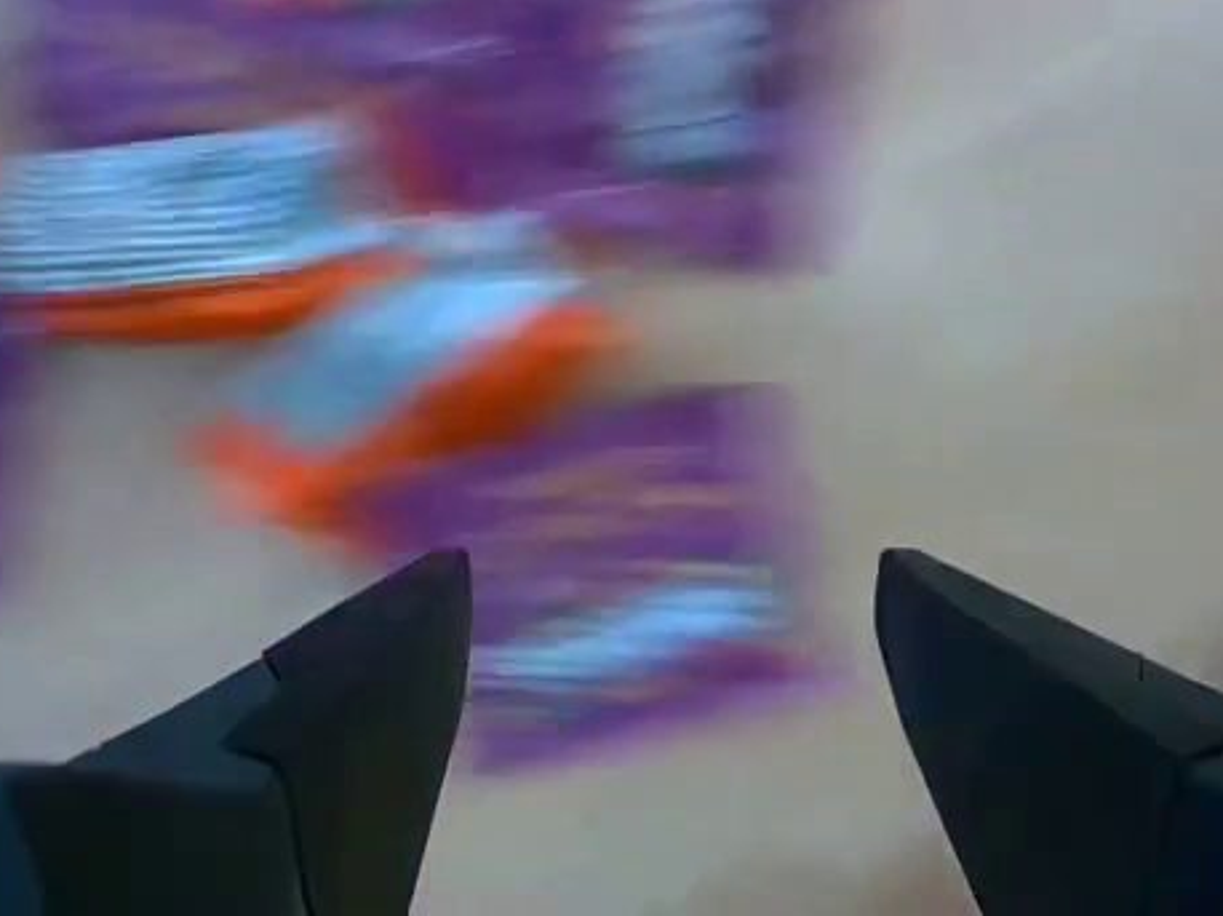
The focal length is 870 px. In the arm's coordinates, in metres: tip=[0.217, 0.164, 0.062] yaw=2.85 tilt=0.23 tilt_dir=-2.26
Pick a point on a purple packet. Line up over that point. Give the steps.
Purple packet: at (618, 570)
Going straight down, the gripper lands at: (622, 484)
Gap right in the image ~ -0.001 m
Gap up in the image ~ -0.019 m
Image right, in the arm's axes = (cos(yaw), sin(yaw)) = (cos(2.85), sin(2.85)) = (-0.958, 0.287)
Image up, in the arm's axes = (-sin(yaw), cos(yaw)) = (-0.287, -0.958)
Move = gap right * image right + gap up * image up = -0.001 * (-0.958, 0.287) + (-0.019) * (-0.287, -0.958) = (0.006, 0.018) m
New position = tip + move = (0.217, 0.164) + (0.006, 0.018) = (0.223, 0.182) m
Distance to move = sqrt(0.006**2 + 0.018**2) = 0.019 m
Already lined up (within 0.02 m)? 0.019 < 0.02, so yes
